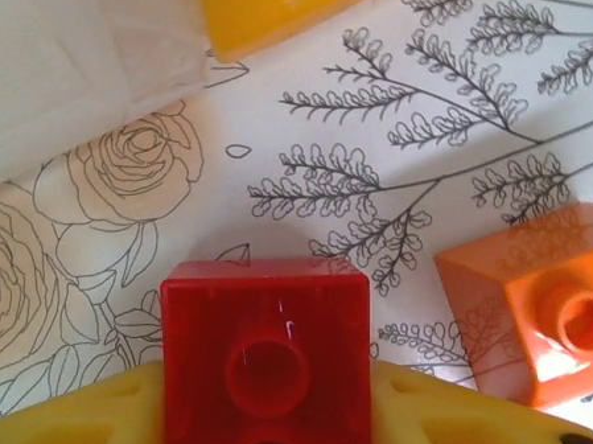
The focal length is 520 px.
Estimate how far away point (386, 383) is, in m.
0.08
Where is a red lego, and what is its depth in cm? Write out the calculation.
Position in the image: (268, 434)
Edge pixels: (165, 388), (369, 385)
Size in pixels = √((369 - 165)² + (388 - 385)²) = 204 px
True size ≈ 3.1 cm
Distance from the camera = focal length × true size / size in pixels = 520 × 3.1 / 204 = 7.9 cm
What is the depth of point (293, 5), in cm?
6.7
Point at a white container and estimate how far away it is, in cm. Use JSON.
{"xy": [12, 17], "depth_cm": 5.9}
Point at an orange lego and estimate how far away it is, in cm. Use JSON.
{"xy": [561, 297], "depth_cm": 7.1}
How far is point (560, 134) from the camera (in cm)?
10.1
